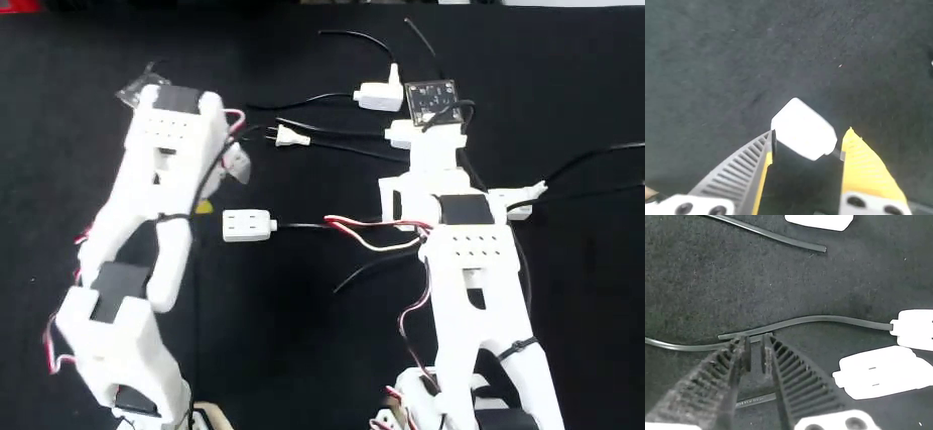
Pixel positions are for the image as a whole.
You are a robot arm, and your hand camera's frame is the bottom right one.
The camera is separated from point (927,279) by 204 mm.
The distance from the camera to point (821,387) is 99 mm.
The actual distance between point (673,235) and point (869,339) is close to 170 mm.
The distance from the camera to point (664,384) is 193 mm.
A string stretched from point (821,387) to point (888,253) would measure 145 mm.
